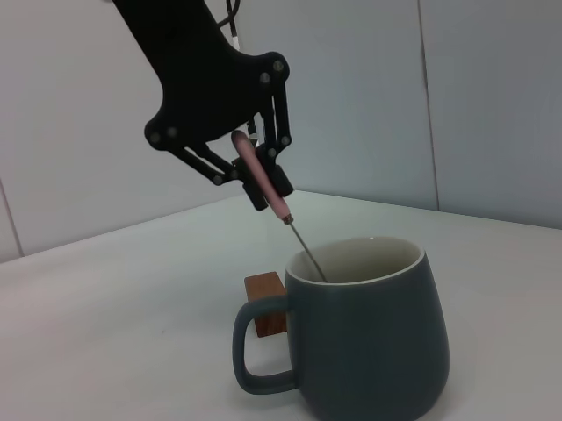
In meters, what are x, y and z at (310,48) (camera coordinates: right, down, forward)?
(0.035, -0.249, 0.814)

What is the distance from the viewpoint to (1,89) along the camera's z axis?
0.76 meters

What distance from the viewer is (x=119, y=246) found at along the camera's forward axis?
0.77 m

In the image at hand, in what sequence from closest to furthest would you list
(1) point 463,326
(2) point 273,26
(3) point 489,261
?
(1) point 463,326, (3) point 489,261, (2) point 273,26

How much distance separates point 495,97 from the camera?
1.913ft

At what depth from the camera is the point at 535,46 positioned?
0.53 m

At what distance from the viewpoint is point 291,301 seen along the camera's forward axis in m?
0.30

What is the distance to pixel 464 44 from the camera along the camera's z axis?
0.60 meters

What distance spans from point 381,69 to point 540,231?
0.956 feet

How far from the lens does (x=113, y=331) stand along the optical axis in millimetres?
481

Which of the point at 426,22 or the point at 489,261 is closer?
the point at 489,261

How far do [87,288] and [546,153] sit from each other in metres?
0.52

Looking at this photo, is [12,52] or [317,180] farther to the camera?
[317,180]

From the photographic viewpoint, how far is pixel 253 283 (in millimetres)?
463

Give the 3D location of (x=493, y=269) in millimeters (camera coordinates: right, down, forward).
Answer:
(185, 52, 481)

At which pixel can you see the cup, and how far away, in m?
[377,351], 0.279 m

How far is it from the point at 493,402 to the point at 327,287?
0.12 meters

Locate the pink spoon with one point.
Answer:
(257,171)

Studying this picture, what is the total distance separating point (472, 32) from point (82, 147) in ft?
1.92
